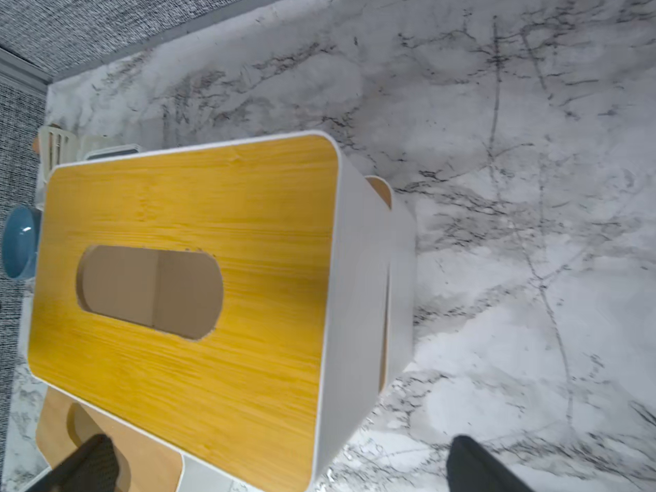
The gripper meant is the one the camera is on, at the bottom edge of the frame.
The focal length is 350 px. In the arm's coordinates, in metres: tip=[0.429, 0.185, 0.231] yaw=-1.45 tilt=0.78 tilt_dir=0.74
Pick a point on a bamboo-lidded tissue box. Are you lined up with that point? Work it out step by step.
Bamboo-lidded tissue box: at (221, 295)
Where the gripper would land if lowered vertically: (330, 429)
Gap right in the picture ≈ -0.050 m
Gap up in the picture ≈ 0.044 m
Picture right, in the arm's axes = (cos(yaw), sin(yaw)) = (cos(-1.45), sin(-1.45)) = (0.121, -0.993)
Picture up, in the arm's axes = (-sin(yaw), cos(yaw)) = (0.993, 0.121)
Move = gap right × picture right + gap up × picture up = -0.050 × (0.121, -0.993) + 0.044 × (0.993, 0.121) = (0.038, 0.055) m
Target = tip + move = (0.429, 0.185) + (0.038, 0.055) = (0.467, 0.240) m
Distance to move = √(0.038² + 0.055²) = 0.067 m
Lined up (within 0.02 m)? 0.067 ≥ 0.02, so no
